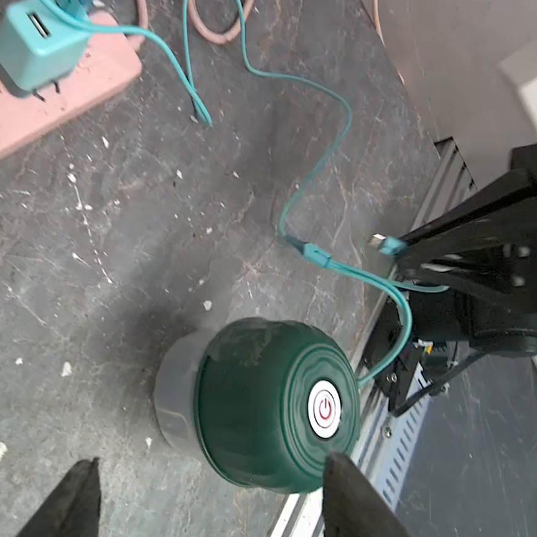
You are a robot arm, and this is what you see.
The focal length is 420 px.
Keeping the green grinder where it is, which way must the plug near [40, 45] be moved to reach it, right or left?
right

Should the green grinder go down or up in the frame in order to reach the plug?
up

